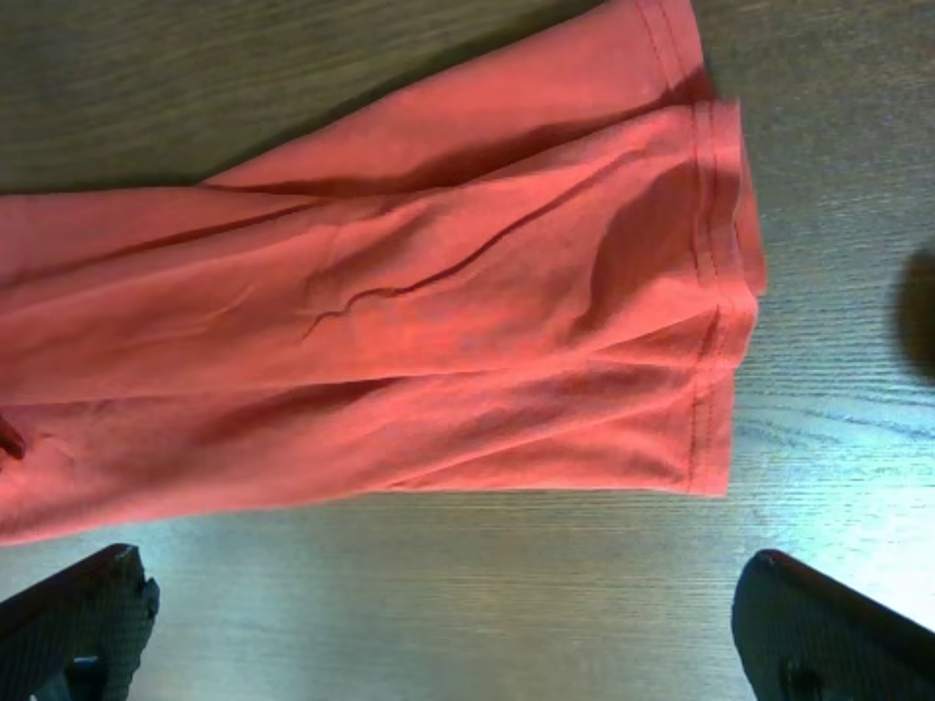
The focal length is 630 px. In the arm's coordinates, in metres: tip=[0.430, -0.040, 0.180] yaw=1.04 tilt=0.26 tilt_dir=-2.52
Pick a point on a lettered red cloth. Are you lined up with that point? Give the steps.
Lettered red cloth: pixel (433, 308)
Where the gripper would land: (544, 312)
Offset right in the image ≈ -0.044 m
Offset up in the image ≈ -0.002 m
Image right, in the arm's axes = (cos(yaw), sin(yaw)) = (cos(1.04), sin(1.04)) = (0.506, 0.862)
Image up, in the arm's axes = (-sin(yaw), cos(yaw)) = (-0.862, 0.506)
Move = offset right * image right + offset up * image up = -0.044 * (0.506, 0.862) + (-0.002) * (-0.862, 0.506) = (-0.021, -0.039) m
New position = tip + move = (0.430, -0.040) + (-0.021, -0.039) = (0.409, -0.079) m
Length of the move = sqrt((-0.021)^2 + (-0.039)^2) = 0.044 m
Lined up (within 0.02 m)? 0.044 >= 0.02, so no
